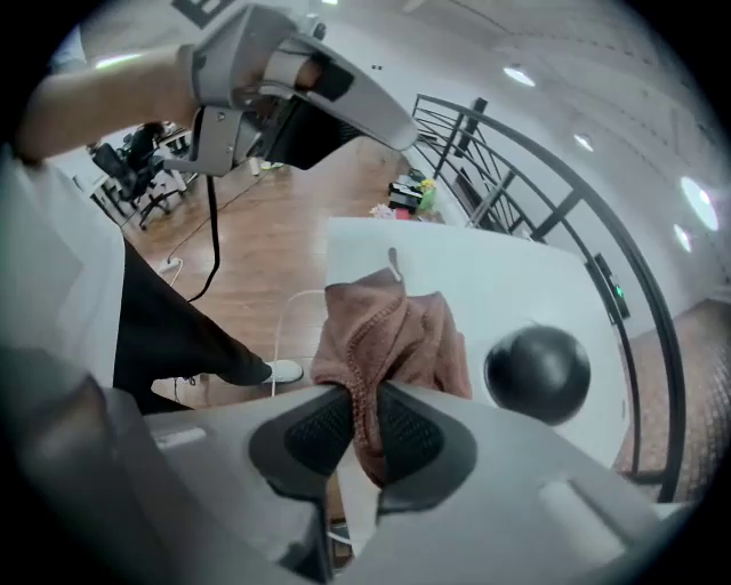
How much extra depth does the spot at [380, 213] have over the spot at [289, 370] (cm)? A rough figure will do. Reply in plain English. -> Looks like 41 centimeters.
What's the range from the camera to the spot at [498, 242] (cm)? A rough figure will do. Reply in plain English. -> Depth: 22 centimeters.
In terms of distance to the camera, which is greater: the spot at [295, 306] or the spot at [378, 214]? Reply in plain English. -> My answer is the spot at [378, 214].
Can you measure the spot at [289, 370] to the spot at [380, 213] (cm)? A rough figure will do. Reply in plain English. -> Just about 114 centimeters.
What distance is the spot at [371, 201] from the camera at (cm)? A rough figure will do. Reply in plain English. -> The depth is 153 centimeters.
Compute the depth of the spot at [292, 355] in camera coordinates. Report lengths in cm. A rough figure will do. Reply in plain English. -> 83 centimeters from the camera.
